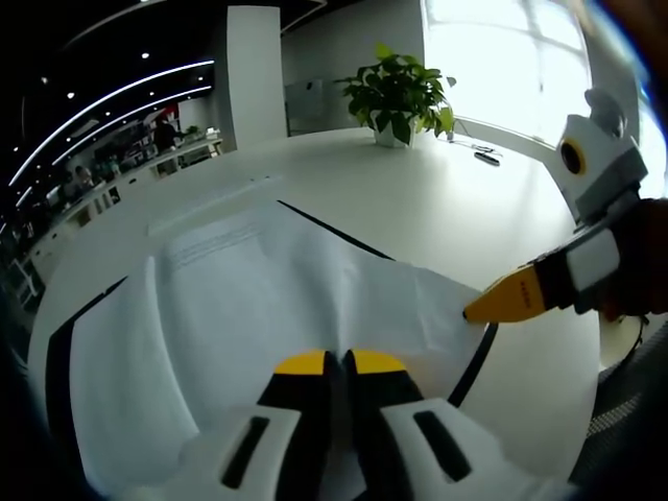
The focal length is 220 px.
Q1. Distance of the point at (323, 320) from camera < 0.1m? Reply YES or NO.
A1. NO

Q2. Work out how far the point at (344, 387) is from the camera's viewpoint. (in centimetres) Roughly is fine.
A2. Somewhere near 10cm.

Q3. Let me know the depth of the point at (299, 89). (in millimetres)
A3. Depth: 2614mm.

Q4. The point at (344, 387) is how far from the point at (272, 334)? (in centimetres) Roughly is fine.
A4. Best guess: 6cm.

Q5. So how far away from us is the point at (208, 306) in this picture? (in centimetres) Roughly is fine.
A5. 15cm from the camera.

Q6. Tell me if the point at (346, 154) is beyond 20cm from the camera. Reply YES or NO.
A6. YES

